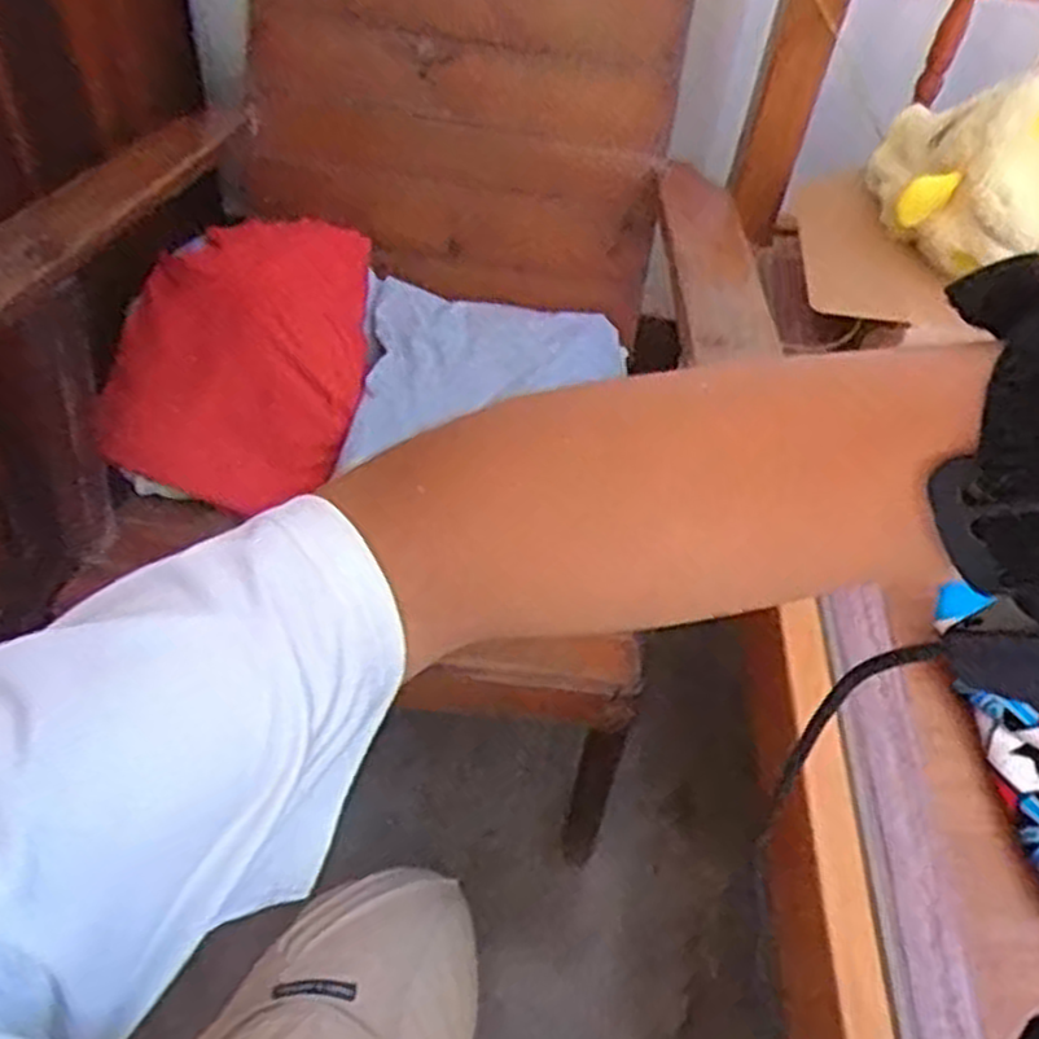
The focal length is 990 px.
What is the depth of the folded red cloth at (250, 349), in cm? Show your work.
Edges: (245, 221), (245, 515)
Real size ≈ 29.4 cm
Apparent size = 515 − 221 = 294 px
Distance from the camera = focal length × real size ÷ apparent size = 990 × 29.4 ÷ 294 = 99.0 cm
